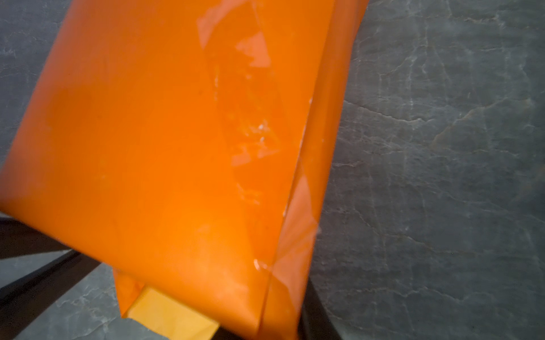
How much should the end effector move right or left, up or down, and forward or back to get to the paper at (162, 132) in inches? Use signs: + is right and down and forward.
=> -1.3, -2.7, -0.2
